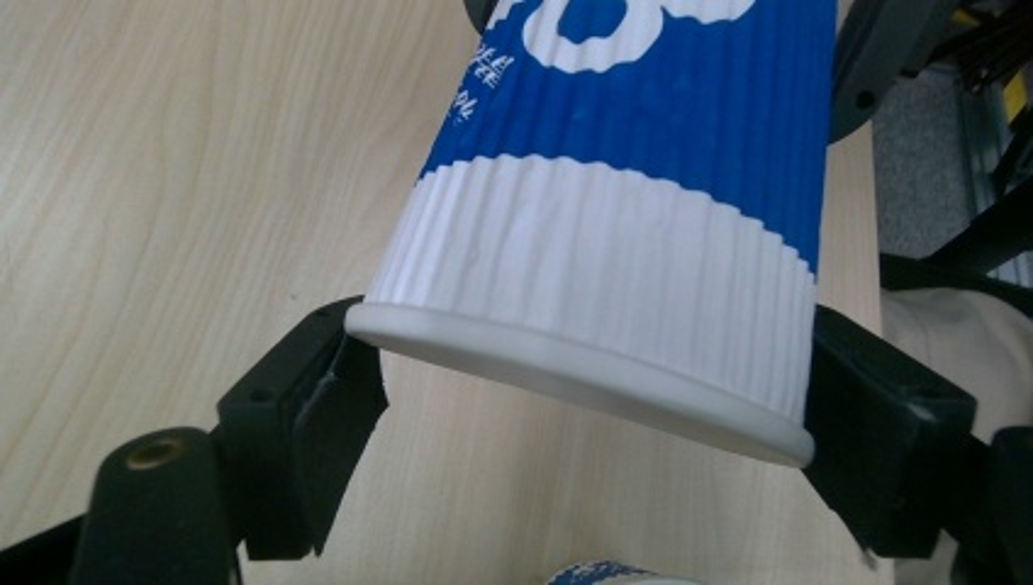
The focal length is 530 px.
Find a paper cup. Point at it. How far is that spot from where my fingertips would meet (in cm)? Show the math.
Where the fingertips would meet: pixel (562, 327), depth ~ 11.4 cm
Paper cup: pixel (598, 274), depth ~ 5.4 cm
Forward = object depth - fingertip depth = 5.4 - 11.4 = -6.0 cm
Right of the fingertips ~ -0.1 cm
Down from the fingertips ~ -0.9 cm
Straight-line distance = sqrt(forward**2 + right**2 + down**2) = sqrt((-6.0)**2 + (-0.1)**2 + (-0.9)**2) = 6.1 cm
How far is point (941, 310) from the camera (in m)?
0.378
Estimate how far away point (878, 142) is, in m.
1.126
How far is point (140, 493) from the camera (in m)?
0.052
